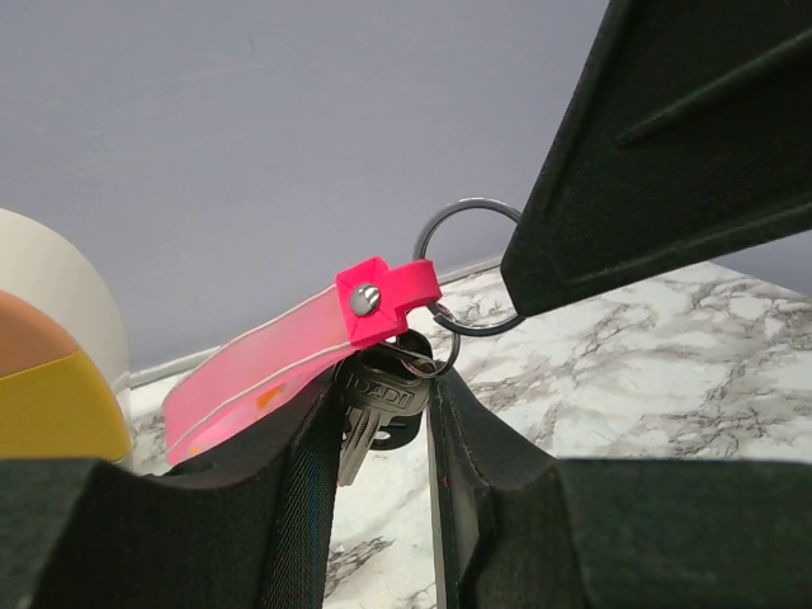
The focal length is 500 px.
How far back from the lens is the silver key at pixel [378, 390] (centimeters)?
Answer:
13.0 cm
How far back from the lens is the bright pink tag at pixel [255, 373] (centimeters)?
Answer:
12.4 cm
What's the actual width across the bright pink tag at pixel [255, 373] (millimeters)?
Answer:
17 mm
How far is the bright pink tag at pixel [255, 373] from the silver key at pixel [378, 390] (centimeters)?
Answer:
3.1 cm
